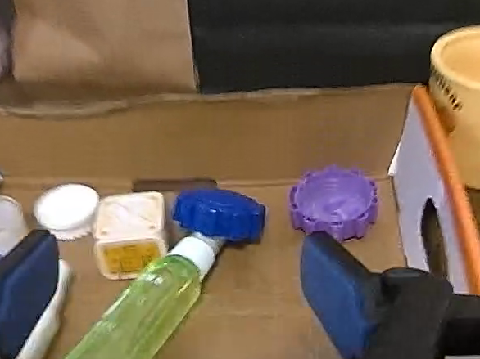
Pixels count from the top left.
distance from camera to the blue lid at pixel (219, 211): 0.34 m
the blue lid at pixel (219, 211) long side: 0.05 m
